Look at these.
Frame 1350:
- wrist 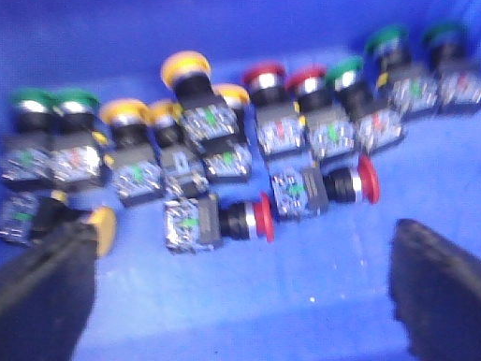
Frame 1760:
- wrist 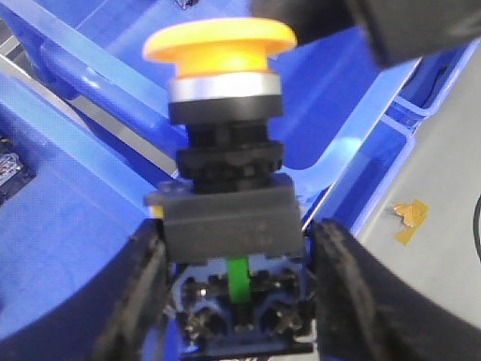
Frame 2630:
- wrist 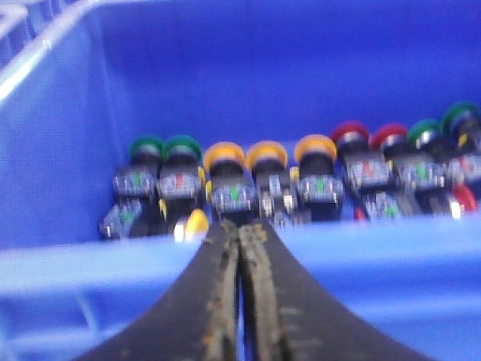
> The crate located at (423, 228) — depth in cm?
around 13.6 cm
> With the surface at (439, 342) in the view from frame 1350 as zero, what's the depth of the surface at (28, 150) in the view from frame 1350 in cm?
around 25.8 cm
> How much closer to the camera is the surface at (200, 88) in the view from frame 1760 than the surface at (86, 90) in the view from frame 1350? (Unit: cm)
28.0 cm
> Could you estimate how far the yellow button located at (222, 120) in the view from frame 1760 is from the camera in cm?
around 11.1 cm
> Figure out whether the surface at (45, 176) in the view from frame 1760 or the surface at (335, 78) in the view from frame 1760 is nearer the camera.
the surface at (45, 176) in the view from frame 1760
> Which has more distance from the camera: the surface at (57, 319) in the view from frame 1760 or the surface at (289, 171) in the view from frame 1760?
the surface at (289, 171) in the view from frame 1760
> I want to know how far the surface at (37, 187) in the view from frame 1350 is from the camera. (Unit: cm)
around 34.3 cm
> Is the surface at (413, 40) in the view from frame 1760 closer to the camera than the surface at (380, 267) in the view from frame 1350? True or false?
true
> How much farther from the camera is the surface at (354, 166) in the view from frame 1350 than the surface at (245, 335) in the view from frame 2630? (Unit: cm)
24.2 cm
